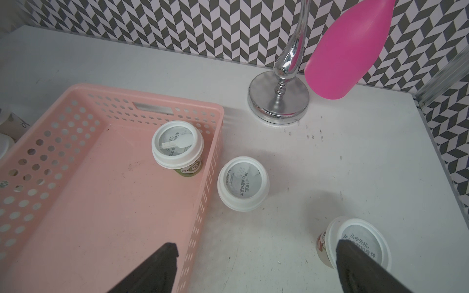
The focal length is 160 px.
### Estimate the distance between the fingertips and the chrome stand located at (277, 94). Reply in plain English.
About 35.0 cm from the chrome stand.

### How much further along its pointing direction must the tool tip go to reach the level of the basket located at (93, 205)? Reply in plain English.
13.3 cm from the fingertips.

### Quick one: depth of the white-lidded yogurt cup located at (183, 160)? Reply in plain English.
23.1 cm from the camera.

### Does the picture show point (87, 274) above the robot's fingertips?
No.

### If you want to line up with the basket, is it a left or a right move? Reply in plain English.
Left!

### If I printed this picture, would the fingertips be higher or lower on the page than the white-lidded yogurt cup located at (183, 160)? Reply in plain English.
The fingertips are lower in the picture.

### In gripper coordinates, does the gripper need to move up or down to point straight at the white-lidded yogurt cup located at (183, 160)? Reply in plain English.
Shift down.

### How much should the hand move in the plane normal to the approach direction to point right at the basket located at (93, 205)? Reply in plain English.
It's 24.6 cm left and 9.9 cm down.

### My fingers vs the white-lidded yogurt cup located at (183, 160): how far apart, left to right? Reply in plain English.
I'd say 9.2 cm left.

